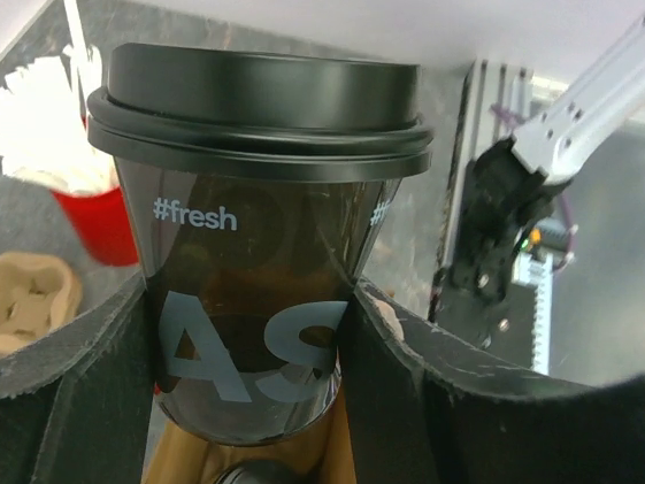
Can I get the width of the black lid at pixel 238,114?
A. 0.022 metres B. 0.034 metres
A
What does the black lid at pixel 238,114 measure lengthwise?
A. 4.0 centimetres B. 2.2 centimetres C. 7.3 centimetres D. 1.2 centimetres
C
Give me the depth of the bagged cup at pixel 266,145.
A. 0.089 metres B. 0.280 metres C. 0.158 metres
A
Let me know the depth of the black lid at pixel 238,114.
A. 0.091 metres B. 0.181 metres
A
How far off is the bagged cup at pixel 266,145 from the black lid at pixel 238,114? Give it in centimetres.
0.8 centimetres
